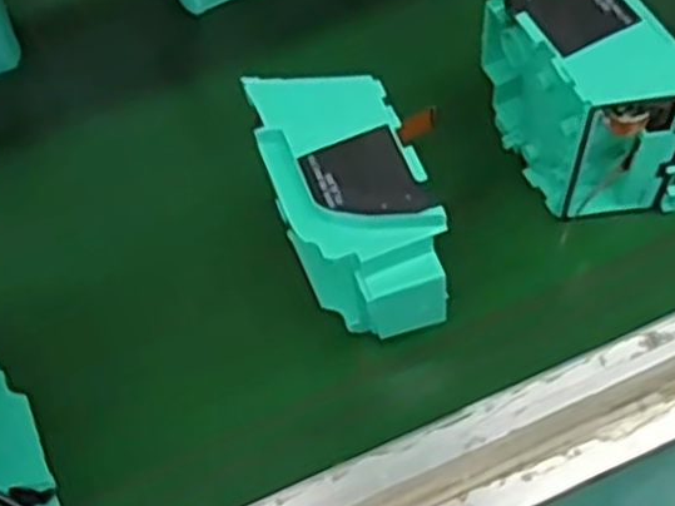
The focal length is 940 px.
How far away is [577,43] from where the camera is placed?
11.23 inches

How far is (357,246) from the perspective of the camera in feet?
0.89

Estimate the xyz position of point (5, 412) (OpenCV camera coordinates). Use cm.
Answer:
(-11.1, 5.3, 31.9)

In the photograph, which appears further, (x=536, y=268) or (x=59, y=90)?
(x=59, y=90)

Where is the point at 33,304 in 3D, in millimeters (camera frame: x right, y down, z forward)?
(-109, 19, 340)

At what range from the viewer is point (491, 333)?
0.34 meters

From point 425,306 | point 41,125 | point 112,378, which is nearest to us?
point 425,306

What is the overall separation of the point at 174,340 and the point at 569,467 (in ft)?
0.47

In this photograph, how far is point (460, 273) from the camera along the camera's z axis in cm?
34.1

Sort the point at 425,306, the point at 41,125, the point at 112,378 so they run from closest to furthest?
1. the point at 425,306
2. the point at 112,378
3. the point at 41,125

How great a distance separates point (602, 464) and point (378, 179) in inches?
4.68

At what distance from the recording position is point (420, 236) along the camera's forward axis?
269 millimetres

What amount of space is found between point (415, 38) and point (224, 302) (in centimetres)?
13.7

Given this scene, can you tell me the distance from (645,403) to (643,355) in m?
0.02

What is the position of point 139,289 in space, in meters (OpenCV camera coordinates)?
(-0.072, 0.014, 0.347)

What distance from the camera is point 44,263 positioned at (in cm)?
34.9

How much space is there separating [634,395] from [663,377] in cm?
1.2

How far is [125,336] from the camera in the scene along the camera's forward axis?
0.34 meters

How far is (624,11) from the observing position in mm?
291

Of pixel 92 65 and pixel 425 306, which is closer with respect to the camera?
pixel 425 306

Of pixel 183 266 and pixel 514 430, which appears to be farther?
pixel 183 266

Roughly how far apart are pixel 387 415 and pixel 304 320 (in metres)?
0.04

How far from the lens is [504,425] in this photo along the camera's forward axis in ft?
1.01
